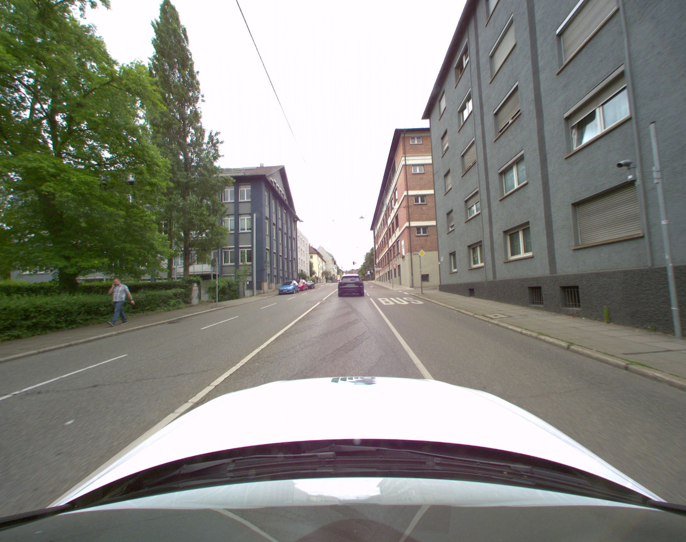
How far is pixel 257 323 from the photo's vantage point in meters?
9.60

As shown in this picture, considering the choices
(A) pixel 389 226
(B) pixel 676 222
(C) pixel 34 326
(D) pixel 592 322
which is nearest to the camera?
(B) pixel 676 222

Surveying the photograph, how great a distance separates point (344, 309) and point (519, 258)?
728 cm

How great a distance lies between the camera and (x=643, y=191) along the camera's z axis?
577 cm

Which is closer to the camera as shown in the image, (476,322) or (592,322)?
(592,322)

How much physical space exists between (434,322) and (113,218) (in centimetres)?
1266

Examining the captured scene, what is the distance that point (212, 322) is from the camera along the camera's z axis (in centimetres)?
1093

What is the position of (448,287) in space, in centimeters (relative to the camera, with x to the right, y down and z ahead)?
(710, 108, 1801)

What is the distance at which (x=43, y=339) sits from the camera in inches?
344

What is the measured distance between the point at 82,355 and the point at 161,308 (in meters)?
9.09

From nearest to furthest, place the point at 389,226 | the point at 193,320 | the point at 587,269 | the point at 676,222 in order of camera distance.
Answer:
1. the point at 676,222
2. the point at 587,269
3. the point at 193,320
4. the point at 389,226

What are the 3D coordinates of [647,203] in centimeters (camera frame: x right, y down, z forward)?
(658, -145, 572)

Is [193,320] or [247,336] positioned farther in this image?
[193,320]

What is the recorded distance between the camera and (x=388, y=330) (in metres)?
7.45

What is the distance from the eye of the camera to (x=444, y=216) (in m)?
18.6

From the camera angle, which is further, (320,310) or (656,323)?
(320,310)

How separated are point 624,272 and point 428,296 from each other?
10286 millimetres

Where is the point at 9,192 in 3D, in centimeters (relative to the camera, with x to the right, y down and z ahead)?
(-1061, -248, 899)

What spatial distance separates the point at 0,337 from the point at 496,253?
17594 mm

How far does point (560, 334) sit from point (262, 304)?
50.5 feet

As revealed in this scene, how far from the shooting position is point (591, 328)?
20.4 ft

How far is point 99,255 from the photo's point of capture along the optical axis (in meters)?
12.2

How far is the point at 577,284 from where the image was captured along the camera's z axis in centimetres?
754
